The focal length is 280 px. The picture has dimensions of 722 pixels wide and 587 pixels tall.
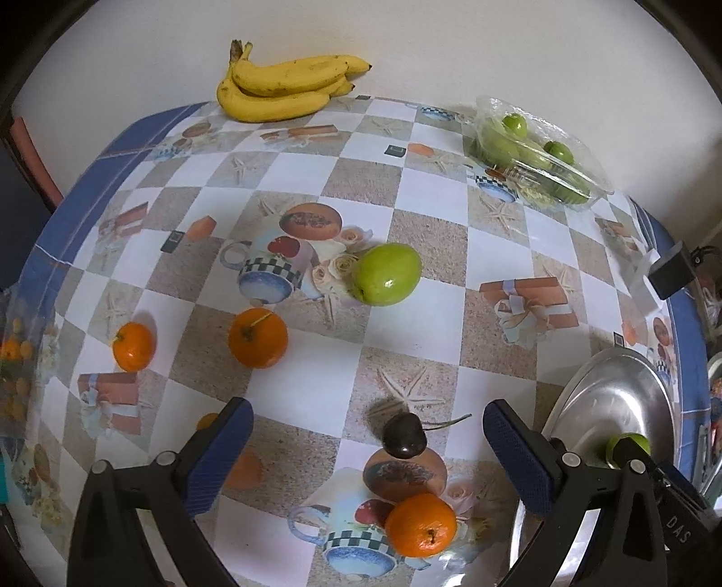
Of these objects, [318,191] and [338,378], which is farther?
[318,191]

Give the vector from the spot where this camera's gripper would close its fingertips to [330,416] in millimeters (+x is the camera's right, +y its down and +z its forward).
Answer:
(-22, 26, 32)

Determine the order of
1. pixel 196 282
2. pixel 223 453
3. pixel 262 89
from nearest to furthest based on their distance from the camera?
pixel 223 453 → pixel 196 282 → pixel 262 89

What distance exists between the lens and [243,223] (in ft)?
0.705

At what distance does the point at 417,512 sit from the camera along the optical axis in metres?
0.118

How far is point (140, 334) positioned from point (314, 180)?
201 mm

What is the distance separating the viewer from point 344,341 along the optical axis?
18.2 cm

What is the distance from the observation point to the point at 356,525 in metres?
0.135

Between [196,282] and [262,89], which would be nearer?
[196,282]

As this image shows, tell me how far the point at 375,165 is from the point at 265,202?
115mm

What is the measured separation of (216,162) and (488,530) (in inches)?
16.88

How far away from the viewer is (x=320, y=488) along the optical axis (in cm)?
14.4

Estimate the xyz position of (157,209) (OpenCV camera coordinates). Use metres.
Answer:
(-0.227, -0.118, 0.222)

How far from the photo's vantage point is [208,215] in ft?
0.717

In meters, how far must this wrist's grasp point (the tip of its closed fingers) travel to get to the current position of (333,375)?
0.047

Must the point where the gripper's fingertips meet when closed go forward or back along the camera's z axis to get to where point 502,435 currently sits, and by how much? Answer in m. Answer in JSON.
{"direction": "back", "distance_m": 0.042}

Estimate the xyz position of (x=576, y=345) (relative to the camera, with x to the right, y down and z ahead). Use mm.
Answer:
(182, 24, 189)

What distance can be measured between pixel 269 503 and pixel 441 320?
6.64 inches

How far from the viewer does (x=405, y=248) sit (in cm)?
17.6

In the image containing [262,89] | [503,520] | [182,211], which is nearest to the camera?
[503,520]

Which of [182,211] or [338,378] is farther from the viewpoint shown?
[182,211]

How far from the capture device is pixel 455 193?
9.43 inches

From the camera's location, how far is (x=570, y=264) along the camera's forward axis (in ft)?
0.726

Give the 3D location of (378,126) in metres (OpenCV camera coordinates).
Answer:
(0.015, -0.237, 0.285)

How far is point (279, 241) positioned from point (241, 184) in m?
0.093

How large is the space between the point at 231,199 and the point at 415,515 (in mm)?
287

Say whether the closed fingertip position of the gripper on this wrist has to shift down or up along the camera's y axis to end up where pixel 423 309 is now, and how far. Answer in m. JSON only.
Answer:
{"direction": "up", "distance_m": 0.040}
